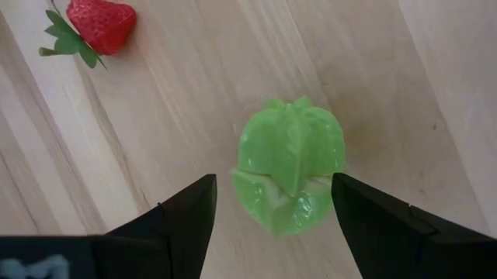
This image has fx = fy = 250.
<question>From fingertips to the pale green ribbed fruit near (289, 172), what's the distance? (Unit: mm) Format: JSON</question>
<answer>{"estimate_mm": 10}</answer>
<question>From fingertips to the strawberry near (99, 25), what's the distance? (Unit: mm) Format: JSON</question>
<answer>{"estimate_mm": 130}</answer>
